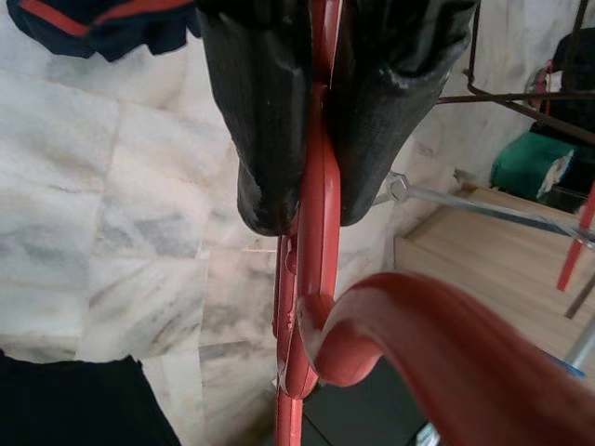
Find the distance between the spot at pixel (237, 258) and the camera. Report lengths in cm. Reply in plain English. It's about 110.3 cm away.
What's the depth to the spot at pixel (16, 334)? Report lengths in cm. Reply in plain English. It's about 80.5 cm away.
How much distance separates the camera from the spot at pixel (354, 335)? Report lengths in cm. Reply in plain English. Looks like 6.7 cm.
